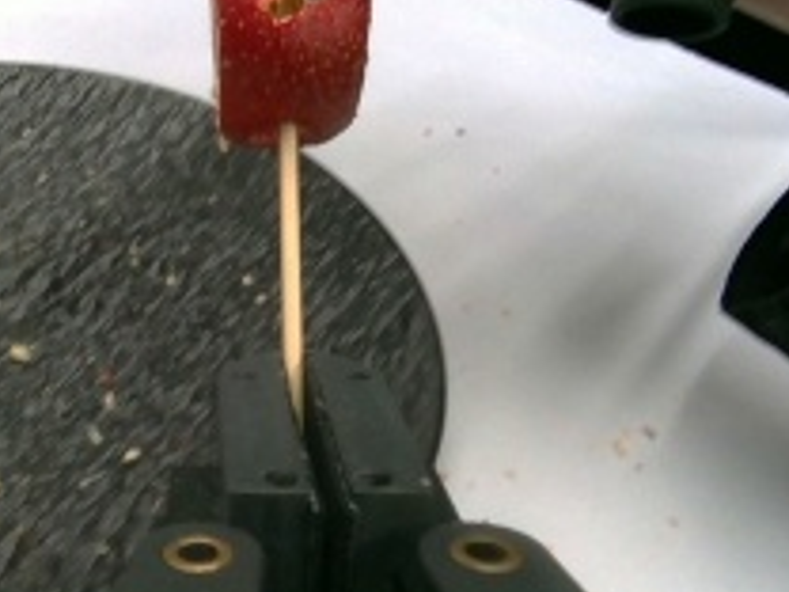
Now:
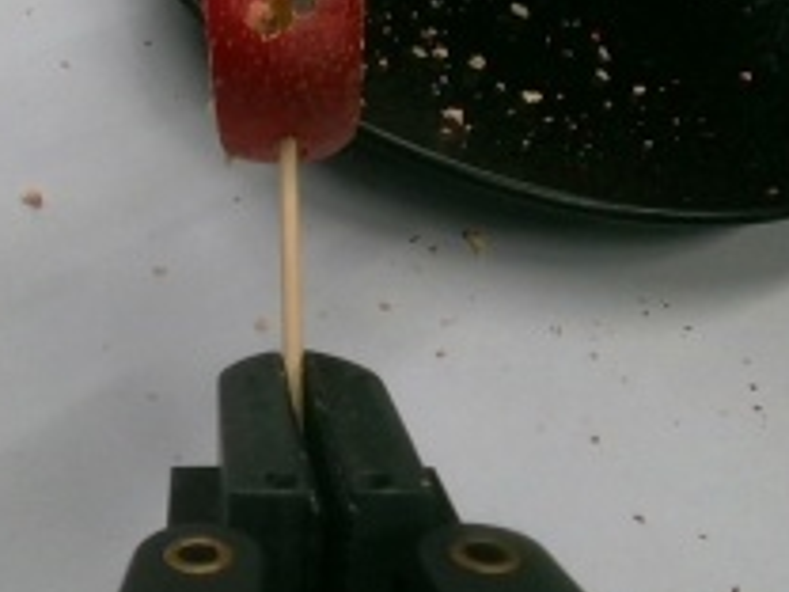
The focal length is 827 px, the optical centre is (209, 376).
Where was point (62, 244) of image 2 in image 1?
out of view
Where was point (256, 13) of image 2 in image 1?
moved
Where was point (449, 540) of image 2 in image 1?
on the gripper
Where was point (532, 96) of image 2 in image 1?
out of view
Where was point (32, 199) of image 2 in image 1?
out of view
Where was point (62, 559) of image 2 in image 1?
out of view
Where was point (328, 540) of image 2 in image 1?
on the gripper
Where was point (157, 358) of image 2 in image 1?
out of view
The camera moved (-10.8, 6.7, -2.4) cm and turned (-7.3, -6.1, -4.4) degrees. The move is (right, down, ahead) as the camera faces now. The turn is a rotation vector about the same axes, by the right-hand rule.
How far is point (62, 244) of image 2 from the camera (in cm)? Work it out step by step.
Match in image 1: out of view, so can't triangulate
Estimated depth ≈ 16.9 cm
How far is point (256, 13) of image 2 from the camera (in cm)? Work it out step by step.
Match in image 1: it moved, so can't triangulate
Estimated depth ≈ 8.5 cm
